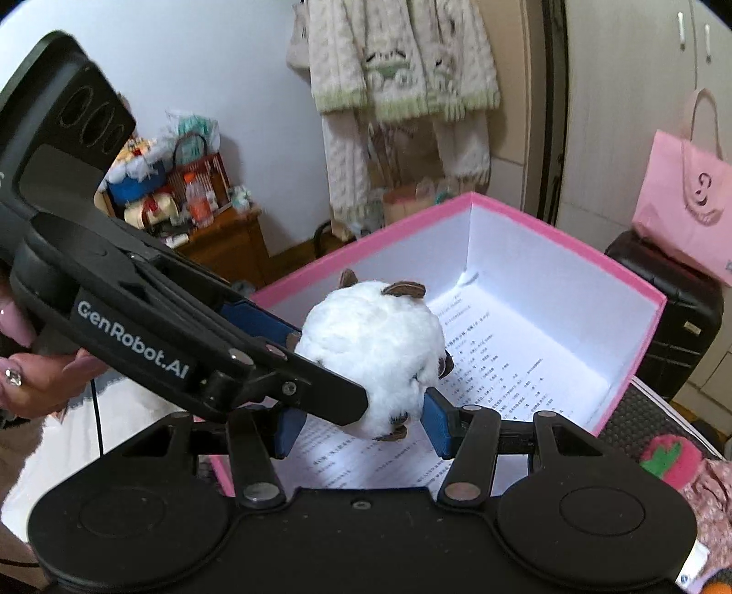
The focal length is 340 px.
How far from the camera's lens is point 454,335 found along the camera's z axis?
31.6 centimetres

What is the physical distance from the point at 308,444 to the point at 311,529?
218 millimetres

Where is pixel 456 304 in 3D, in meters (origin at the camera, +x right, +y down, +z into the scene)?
(0.099, -0.013, 0.344)

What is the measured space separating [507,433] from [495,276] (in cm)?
27.0

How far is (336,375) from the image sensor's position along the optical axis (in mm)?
125

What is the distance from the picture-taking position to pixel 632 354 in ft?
0.61

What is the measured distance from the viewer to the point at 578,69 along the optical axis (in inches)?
21.63

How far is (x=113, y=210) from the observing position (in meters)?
0.89

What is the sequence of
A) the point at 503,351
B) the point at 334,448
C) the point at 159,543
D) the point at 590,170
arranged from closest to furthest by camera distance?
the point at 159,543 < the point at 334,448 < the point at 503,351 < the point at 590,170

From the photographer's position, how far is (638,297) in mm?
193

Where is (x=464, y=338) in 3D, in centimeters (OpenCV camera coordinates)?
(9.8, 2.1, 31.2)

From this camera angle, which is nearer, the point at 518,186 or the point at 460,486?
the point at 460,486

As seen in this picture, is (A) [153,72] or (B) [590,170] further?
(A) [153,72]

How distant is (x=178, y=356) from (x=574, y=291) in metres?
0.29

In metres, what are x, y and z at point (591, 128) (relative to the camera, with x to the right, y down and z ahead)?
(0.595, -0.486, 0.628)

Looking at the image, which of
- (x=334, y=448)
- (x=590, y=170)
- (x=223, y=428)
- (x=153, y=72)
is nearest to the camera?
(x=223, y=428)

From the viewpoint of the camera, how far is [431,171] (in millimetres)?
1231

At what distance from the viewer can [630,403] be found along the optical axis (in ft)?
0.76

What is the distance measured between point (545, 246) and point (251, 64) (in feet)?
4.32

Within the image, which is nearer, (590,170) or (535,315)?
(535,315)

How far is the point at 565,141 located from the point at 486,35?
390 millimetres

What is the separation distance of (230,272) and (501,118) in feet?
3.40

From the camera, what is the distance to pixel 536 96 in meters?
0.80
